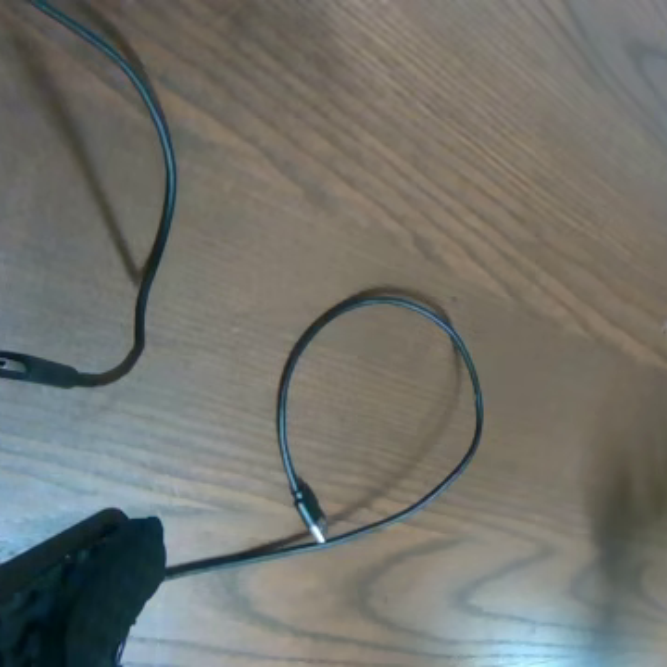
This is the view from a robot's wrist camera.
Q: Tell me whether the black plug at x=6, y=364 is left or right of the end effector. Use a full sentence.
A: For alignment with the black plug at x=6, y=364, the direction of travel is left.
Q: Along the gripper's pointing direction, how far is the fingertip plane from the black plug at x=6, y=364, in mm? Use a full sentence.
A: To be level with the black plug at x=6, y=364, the gripper must still advance 162 mm.
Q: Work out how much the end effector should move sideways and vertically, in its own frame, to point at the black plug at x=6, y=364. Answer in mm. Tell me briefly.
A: Move 185 mm to the left and 57 mm down.
